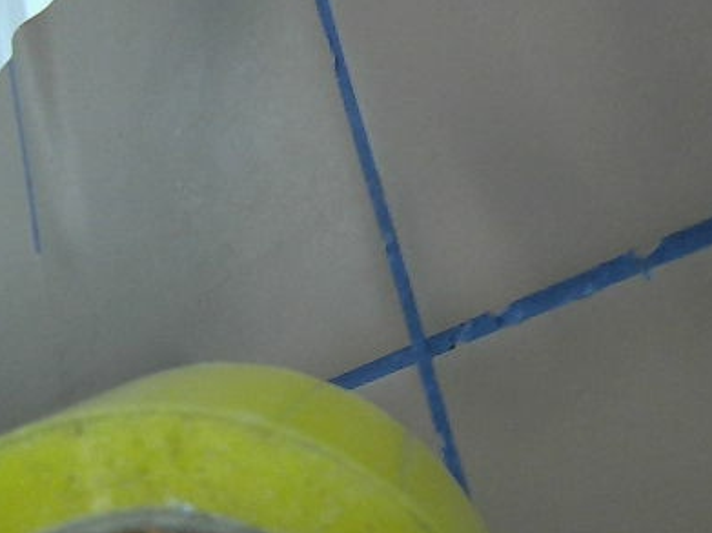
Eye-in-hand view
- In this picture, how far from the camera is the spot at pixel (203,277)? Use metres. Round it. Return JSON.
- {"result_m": 0.59}
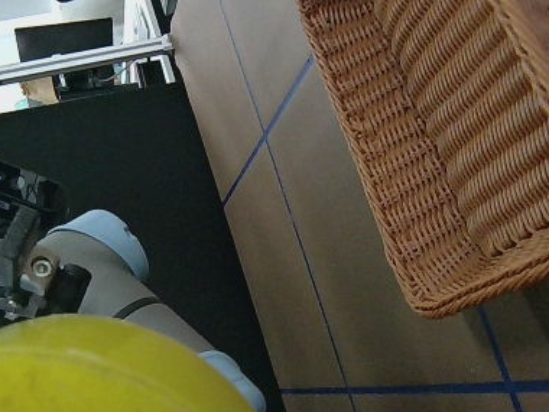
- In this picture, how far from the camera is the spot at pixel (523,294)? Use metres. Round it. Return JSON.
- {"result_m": 0.54}
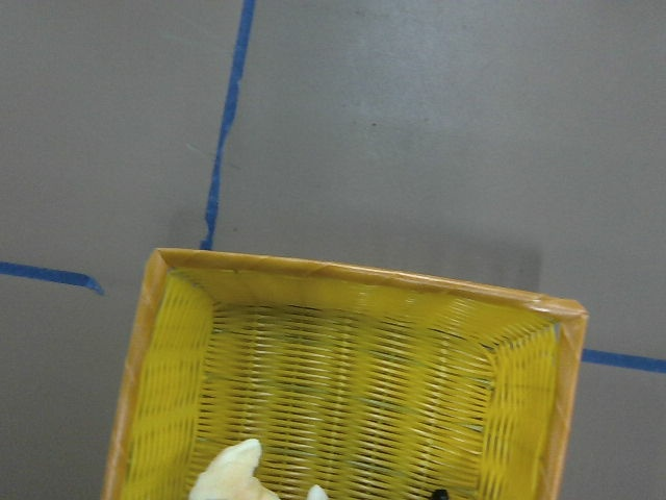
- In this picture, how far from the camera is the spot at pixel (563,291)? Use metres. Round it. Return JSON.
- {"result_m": 0.37}
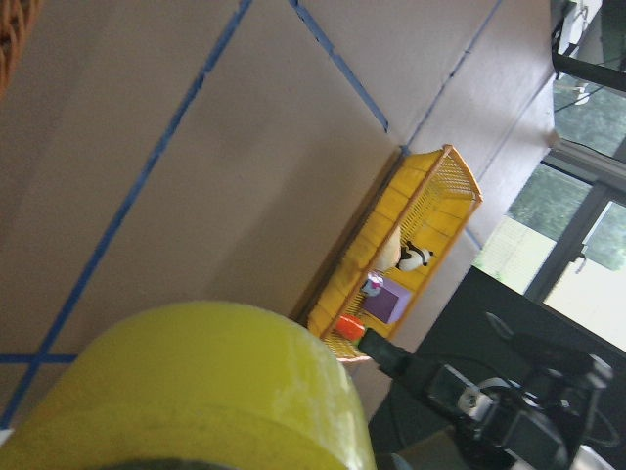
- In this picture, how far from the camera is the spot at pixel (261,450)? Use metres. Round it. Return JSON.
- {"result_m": 0.11}
